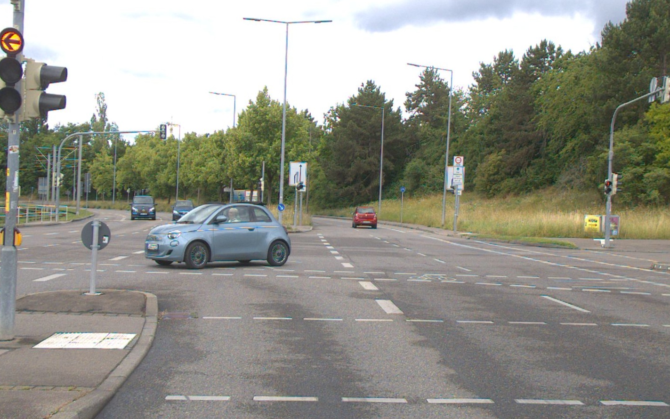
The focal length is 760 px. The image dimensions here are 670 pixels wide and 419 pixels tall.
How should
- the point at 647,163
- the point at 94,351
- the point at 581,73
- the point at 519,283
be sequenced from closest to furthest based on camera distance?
the point at 94,351
the point at 519,283
the point at 647,163
the point at 581,73

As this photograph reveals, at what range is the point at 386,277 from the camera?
16.1 metres

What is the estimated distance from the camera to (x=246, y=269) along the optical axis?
1785 centimetres

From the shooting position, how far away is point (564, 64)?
67.8m

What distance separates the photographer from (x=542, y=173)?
228 ft

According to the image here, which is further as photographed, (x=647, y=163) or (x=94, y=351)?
(x=647, y=163)

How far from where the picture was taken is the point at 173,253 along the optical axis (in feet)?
58.0

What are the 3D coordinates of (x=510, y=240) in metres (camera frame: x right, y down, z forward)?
(8.29, 1.40, 36.18)

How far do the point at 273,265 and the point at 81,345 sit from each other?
11186 millimetres

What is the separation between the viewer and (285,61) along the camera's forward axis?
4270 centimetres

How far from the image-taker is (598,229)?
38.5 meters

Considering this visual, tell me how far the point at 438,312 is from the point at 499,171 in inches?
2487

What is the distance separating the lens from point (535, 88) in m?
62.4

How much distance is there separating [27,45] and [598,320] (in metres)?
8.01

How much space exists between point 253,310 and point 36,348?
366 cm

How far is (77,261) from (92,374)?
13.3 metres

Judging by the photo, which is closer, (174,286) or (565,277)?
(174,286)

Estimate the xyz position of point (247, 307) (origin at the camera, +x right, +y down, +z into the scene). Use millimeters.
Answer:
(-1269, 1355, 10998)

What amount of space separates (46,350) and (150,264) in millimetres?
11480

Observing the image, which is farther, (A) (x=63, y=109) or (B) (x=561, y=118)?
(B) (x=561, y=118)

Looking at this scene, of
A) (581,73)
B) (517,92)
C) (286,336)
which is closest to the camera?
(286,336)

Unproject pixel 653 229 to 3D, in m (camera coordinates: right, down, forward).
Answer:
(15.87, 0.96, 38.23)

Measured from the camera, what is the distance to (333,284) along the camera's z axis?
48.2 feet
